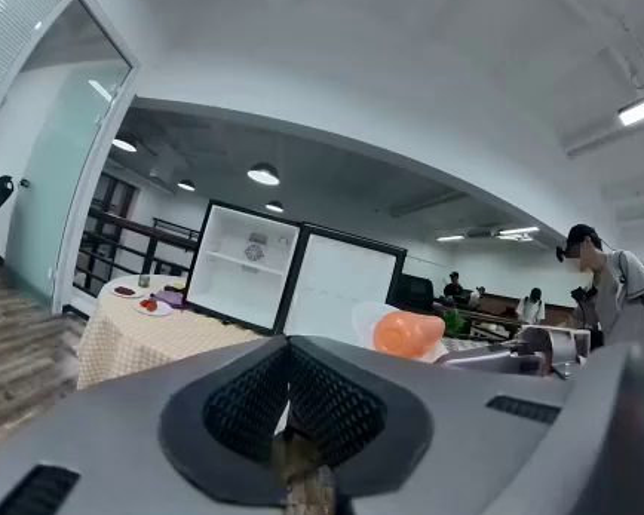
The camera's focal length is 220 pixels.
Query: Let me know the depth of the spot at column 235, row 260.
Result: 0.84 m
Query: Which is farther out, the spot at column 199, row 368 or the spot at column 407, row 48?
Result: the spot at column 407, row 48
Query: How far is the spot at column 407, row 48 away from the spot at column 472, row 60?
Result: 0.77 m
Query: Can you tell how far the spot at column 472, row 60 is from the camera?
Result: 1.61 m
